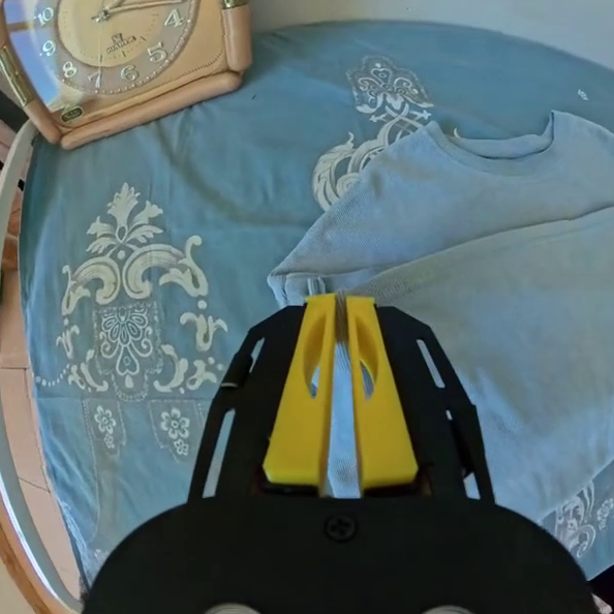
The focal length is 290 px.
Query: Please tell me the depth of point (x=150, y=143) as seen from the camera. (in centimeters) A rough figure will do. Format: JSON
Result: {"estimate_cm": 32}
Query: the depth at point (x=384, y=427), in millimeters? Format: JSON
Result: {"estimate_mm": 70}
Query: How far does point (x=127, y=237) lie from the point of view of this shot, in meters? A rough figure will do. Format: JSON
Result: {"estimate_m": 0.31}
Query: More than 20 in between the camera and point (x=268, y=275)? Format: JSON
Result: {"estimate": false}
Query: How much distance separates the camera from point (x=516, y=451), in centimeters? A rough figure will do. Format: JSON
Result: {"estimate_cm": 20}
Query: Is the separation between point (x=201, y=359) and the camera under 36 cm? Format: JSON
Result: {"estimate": true}
